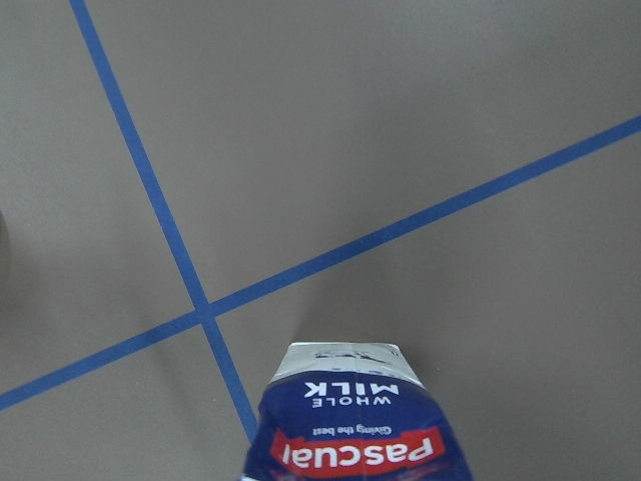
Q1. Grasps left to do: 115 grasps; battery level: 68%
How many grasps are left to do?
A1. There are 115 grasps left to do.

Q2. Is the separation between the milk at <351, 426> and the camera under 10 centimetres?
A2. no

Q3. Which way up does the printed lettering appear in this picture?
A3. Upside down

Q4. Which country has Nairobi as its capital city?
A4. Nairobi is the capital of Kenya.

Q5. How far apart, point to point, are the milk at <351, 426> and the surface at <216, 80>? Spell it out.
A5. twenty-five centimetres

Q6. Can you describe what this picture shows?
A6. A dark blue, white and red Pascual whole milk container is seen at the bottom of the view, over a plain grey surface with blue lines.

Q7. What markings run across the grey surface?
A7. Straight blue lines cross each other on the grey surface.

